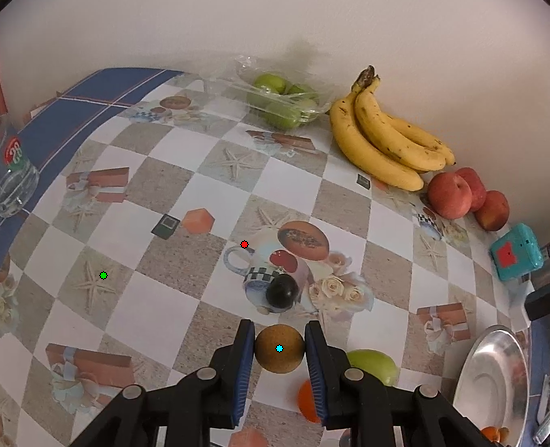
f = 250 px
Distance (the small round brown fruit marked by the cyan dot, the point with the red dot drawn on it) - 13 centimeters
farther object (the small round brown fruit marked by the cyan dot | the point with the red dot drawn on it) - The point with the red dot drawn on it
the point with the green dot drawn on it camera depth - 18 centimeters
